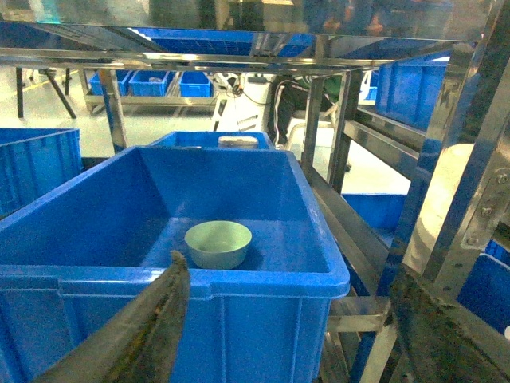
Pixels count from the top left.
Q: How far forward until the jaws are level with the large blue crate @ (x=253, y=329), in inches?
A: About 4.4 inches.
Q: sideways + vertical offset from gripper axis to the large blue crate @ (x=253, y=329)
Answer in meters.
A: Left: 0.019 meters, down: 0.174 meters.
